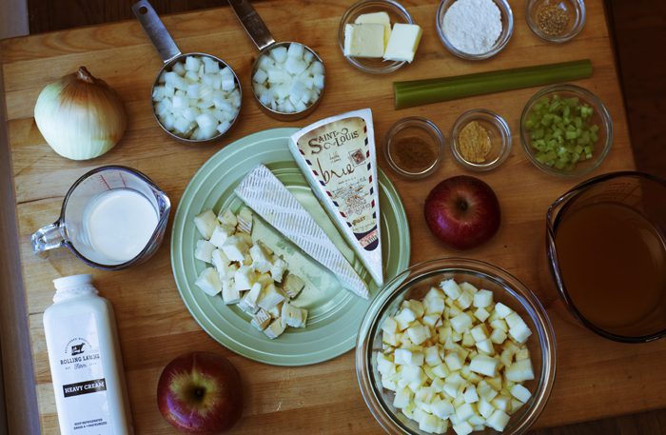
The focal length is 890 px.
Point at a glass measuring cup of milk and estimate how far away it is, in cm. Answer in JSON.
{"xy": [108, 219], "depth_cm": 93.0}
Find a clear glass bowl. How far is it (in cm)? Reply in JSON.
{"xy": [596, 118], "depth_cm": 96.3}
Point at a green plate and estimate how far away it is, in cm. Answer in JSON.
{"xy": [320, 283], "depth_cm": 95.1}
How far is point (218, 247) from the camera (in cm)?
93.0
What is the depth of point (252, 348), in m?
0.919
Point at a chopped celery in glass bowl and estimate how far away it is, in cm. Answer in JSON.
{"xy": [566, 130], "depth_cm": 94.9}
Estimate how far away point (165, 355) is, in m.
0.925
